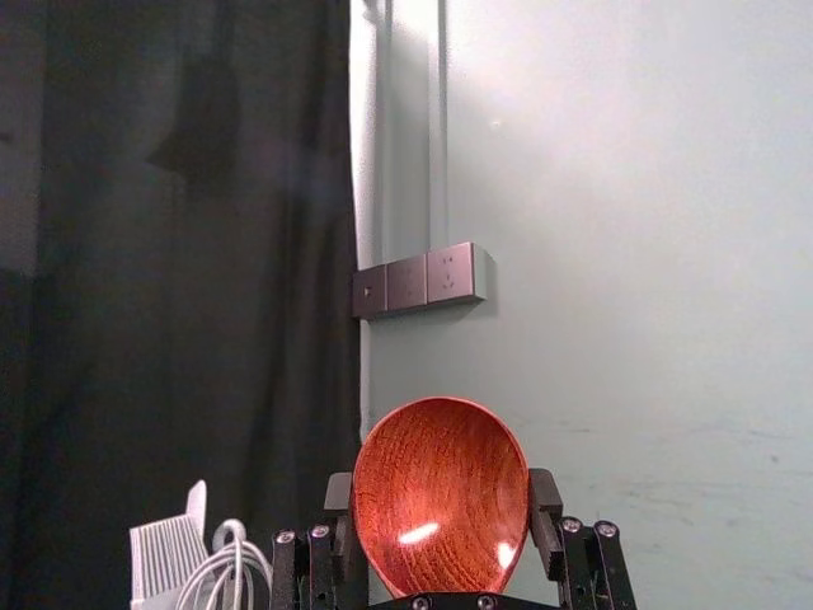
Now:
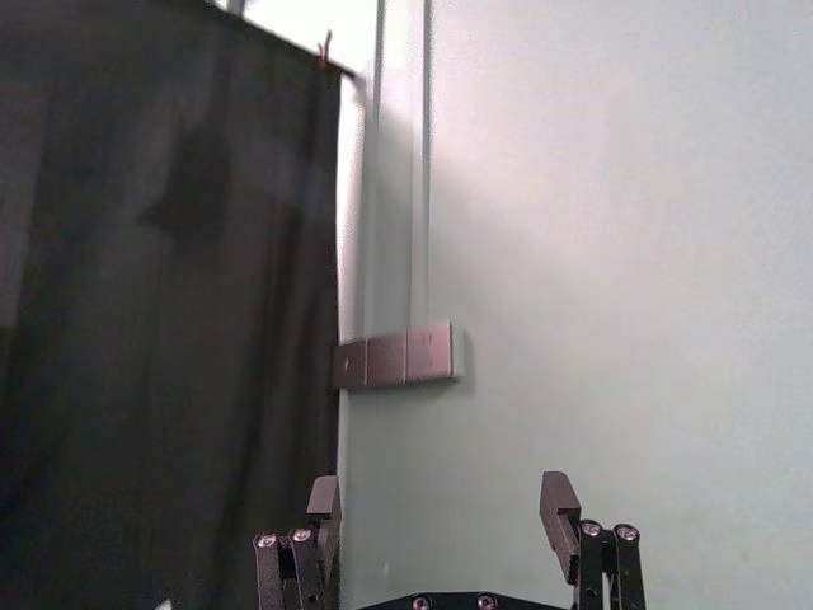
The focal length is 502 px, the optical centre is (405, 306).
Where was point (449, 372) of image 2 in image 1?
[470, 293]
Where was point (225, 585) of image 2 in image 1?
[261, 502]
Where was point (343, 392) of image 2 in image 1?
[364, 317]
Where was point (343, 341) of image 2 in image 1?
[362, 266]
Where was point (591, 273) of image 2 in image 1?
[618, 183]
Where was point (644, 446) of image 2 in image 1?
[673, 356]
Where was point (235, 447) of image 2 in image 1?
[262, 375]
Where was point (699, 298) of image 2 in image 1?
[735, 200]
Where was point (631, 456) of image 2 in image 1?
[659, 367]
